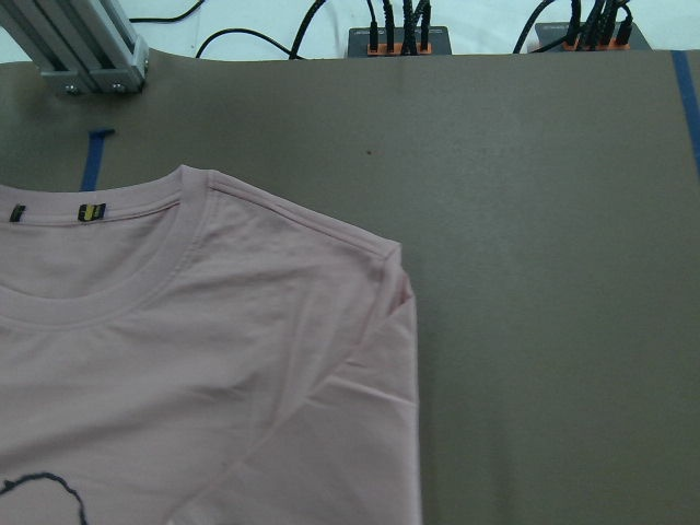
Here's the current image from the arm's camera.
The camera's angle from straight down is 20 degrees.
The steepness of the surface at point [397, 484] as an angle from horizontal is 1 degree.
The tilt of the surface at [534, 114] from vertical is 90 degrees.
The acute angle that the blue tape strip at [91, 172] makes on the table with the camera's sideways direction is 89 degrees.
